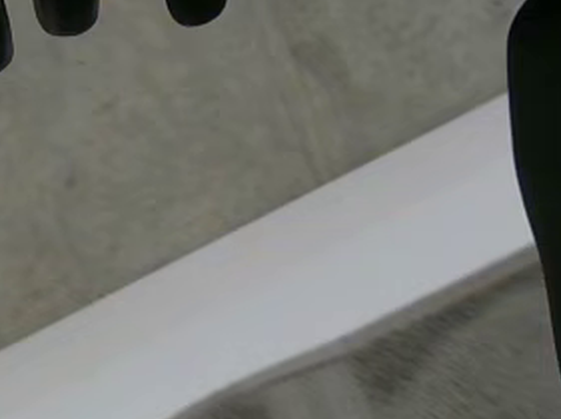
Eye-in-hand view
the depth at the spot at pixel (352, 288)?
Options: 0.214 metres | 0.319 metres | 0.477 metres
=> 0.477 metres
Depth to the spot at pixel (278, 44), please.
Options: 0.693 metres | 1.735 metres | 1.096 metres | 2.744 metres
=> 0.693 metres
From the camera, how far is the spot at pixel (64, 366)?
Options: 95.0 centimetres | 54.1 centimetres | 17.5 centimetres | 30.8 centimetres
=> 54.1 centimetres
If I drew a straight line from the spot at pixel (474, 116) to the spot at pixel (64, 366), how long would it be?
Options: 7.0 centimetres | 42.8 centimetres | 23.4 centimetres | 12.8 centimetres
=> 42.8 centimetres
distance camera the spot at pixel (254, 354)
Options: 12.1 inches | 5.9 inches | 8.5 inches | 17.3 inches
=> 17.3 inches
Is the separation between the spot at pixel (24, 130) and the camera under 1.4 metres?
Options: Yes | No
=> Yes
